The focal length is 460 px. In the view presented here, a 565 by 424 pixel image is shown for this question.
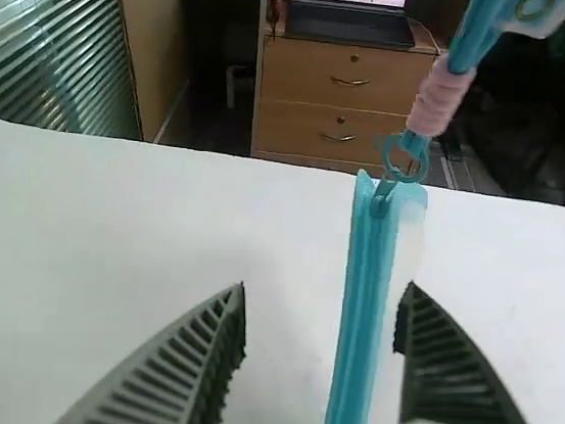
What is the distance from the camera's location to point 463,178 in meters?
2.08

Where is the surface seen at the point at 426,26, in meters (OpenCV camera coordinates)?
(0.458, -0.592, 1.476)

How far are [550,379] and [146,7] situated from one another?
4.383 feet

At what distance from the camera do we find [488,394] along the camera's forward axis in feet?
0.29

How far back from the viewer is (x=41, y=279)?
0.43 m

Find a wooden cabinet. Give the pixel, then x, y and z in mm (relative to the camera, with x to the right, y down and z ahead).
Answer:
[345, 99], at (199, -353, 1449)

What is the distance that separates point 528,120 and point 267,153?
1333 millimetres

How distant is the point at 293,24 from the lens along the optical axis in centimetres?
136.4

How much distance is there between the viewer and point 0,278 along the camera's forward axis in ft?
1.40

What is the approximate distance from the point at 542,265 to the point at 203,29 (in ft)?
6.02

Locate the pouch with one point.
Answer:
(366,262)

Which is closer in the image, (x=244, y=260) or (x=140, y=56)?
(x=244, y=260)

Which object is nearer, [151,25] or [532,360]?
[532,360]

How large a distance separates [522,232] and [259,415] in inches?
15.82

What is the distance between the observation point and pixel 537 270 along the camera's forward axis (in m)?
0.53

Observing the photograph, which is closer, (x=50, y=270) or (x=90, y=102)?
(x=50, y=270)

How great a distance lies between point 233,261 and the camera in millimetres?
483

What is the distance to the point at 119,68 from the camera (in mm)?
1240

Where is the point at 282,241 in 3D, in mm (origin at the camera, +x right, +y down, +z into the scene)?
(0, 33, 518)
